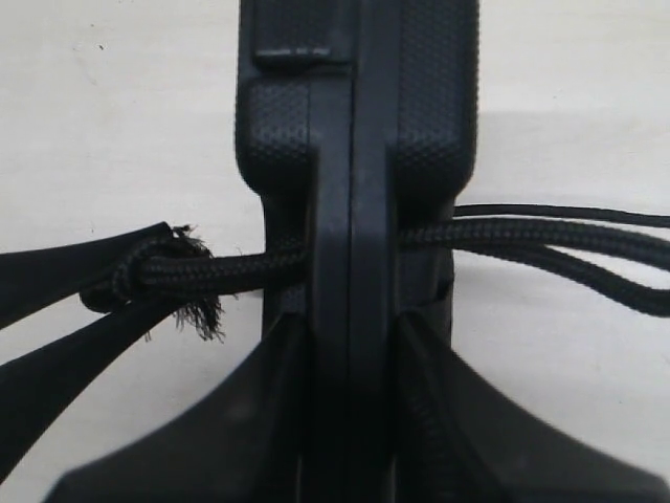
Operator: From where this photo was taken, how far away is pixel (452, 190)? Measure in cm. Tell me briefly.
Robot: Pixel (452, 190) has a depth from the camera of 11.7 cm.
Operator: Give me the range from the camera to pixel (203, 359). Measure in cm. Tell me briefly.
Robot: Looking through the camera, pixel (203, 359) is about 34.5 cm away.
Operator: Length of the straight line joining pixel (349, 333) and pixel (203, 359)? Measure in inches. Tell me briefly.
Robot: Straight-line distance, pixel (349, 333) to pixel (203, 359): 10.3 in.
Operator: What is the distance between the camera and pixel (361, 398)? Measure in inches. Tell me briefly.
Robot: In this image, the depth of pixel (361, 398) is roughly 4.2 in.
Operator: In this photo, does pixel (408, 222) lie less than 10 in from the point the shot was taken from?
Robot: Yes
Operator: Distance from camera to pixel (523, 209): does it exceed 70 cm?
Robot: No
